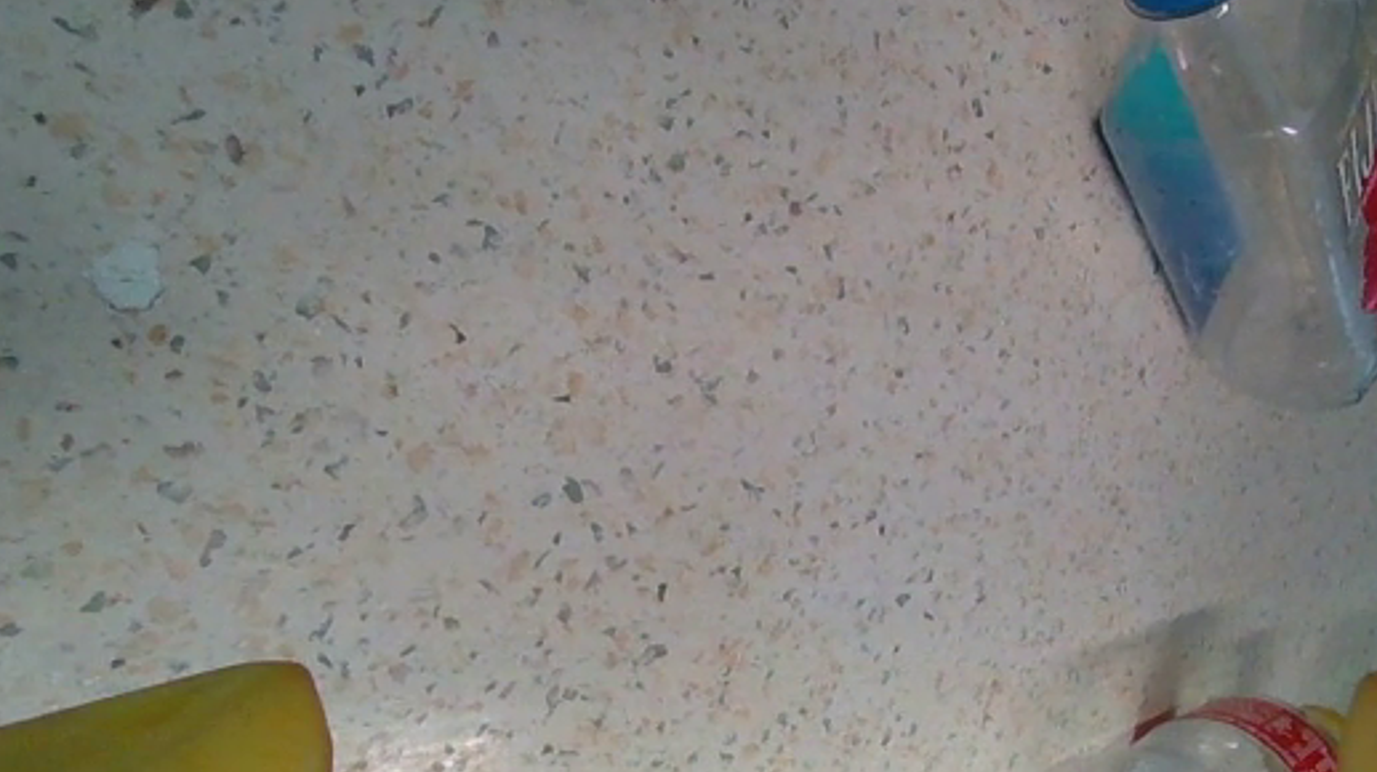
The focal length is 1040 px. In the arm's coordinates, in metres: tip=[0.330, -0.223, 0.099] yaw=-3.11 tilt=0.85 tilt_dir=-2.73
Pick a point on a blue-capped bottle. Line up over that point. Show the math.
Blue-capped bottle: at (1237, 121)
Spot straight below the gripper: (405, 498)
Offset right in the picture ~ 0.178 m
Offset up in the picture ~ 0.057 m
Picture right, in the arm's axes = (cos(yaw), sin(yaw)) = (cos(-3.11), sin(-3.11)) = (-1.000, -0.032)
Picture up, in the arm's axes = (-sin(yaw), cos(yaw)) = (0.032, -1.000)
Move = offset right * picture right + offset up * picture up = 0.178 * (-1.000, -0.032) + 0.057 * (0.032, -1.000) = (-0.176, -0.063) m
Target = tip + move = (0.330, -0.223) + (-0.176, -0.063) = (0.154, -0.286) m
Length of the move = sqrt((-0.176)**2 + (-0.063)**2) = 0.187 m
Lined up before the move (within 0.02 m)? 0.187 >= 0.02, so no
